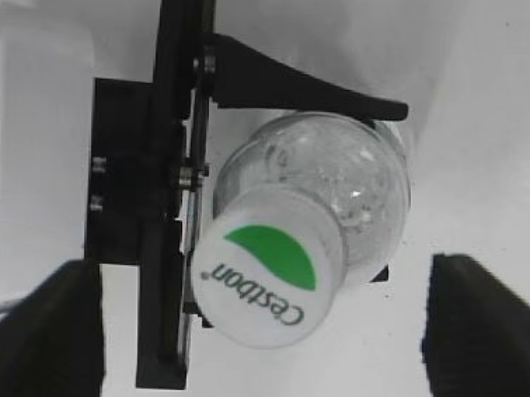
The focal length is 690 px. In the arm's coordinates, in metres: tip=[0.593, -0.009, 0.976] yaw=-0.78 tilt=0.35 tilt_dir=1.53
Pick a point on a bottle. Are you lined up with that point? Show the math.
Bottle: at (313, 197)
Spot straight below the gripper: (287, 276)
Error right in the image ≈ 0.003 m
Error up in the image ≈ 0.014 m
Image right, in the arm's axes = (cos(yaw), sin(yaw)) = (cos(-0.78), sin(-0.78)) = (0.711, -0.703)
Image up, in the arm's axes = (-sin(yaw), cos(yaw)) = (0.703, 0.711)
Move = error right · image right + error up · image up = 0.003 · (0.711, -0.703) + 0.014 · (0.703, 0.711) = (0.012, 0.008) m
Goal = tip + move = (0.593, -0.009) + (0.012, 0.008) = (0.605, -0.001) m
Distance to move = √(0.012² + 0.008²) = 0.014 m
Lined up (within 0.02 m)? 0.014 < 0.02, so yes
